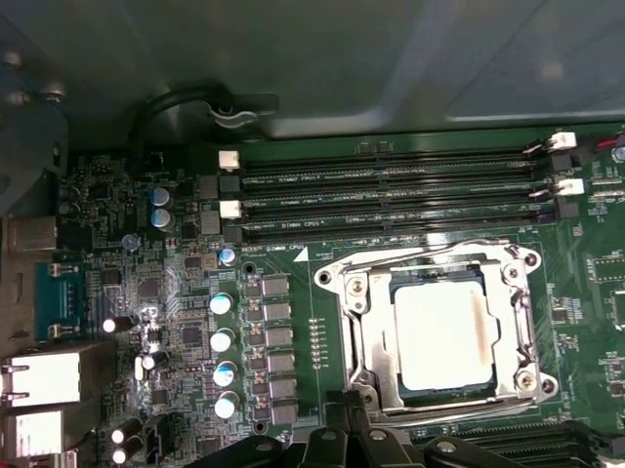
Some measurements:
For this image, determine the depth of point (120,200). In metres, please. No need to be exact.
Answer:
Roughly 0.17 metres.
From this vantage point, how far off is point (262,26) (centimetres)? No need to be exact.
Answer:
Roughly 10 centimetres.
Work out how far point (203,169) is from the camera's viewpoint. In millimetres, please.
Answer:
Roughly 170 millimetres.
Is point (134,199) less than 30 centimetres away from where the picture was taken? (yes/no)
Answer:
Yes.
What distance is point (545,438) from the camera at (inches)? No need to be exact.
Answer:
Roughly 6 inches.
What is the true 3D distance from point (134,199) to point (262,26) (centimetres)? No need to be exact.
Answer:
Roughly 10 centimetres.
